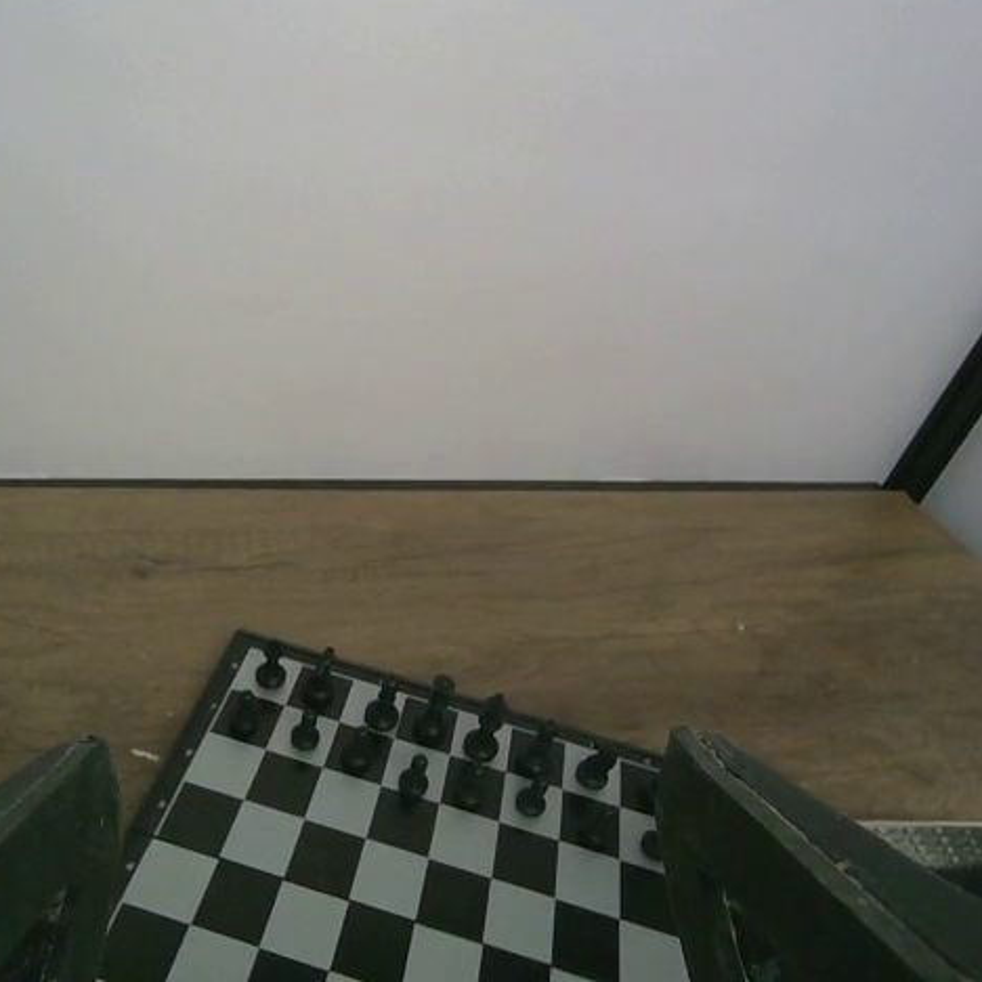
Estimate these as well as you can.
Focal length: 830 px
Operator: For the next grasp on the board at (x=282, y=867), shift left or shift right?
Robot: I'm going with left.
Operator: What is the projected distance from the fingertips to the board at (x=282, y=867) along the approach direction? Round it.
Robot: About 20 cm.
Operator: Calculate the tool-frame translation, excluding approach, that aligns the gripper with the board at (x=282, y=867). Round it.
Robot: Go 5 cm to the left and 25 cm down.
